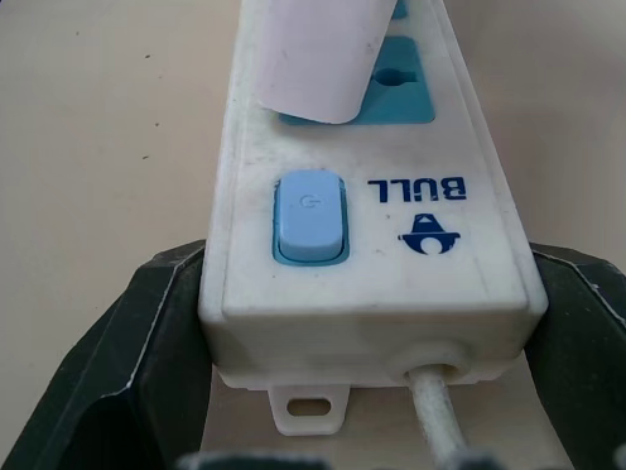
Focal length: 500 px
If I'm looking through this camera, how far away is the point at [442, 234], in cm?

8.2 cm, roughly.

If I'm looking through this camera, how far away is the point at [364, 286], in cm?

7.7 cm, roughly.

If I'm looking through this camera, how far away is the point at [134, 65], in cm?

16.2 cm, roughly.

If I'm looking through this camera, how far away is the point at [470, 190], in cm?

8.7 cm, roughly.

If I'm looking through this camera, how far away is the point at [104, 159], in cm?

13.8 cm, roughly.

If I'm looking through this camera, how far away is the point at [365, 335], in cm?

7.8 cm, roughly.

